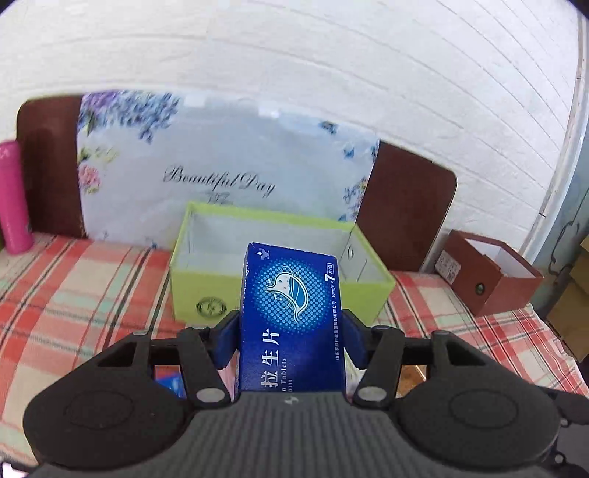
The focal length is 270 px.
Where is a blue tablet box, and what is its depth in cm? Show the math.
Pixel: (293, 316)
Edge pixels: (240, 317), (339, 317)
Size in the image = 339 − 240 = 99 px
Actual size ≈ 4.9 cm
Distance from the camera = focal length × actual size ÷ size in the image = 270 × 4.9 ÷ 99 = 13.4 cm
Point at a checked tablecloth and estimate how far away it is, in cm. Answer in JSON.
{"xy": [85, 291], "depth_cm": 30.2}
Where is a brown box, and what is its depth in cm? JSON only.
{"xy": [490, 276], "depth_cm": 43.9}
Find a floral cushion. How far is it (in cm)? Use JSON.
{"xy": [221, 173], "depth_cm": 39.4}
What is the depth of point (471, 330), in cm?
43.4
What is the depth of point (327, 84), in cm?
36.9
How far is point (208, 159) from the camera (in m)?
0.379
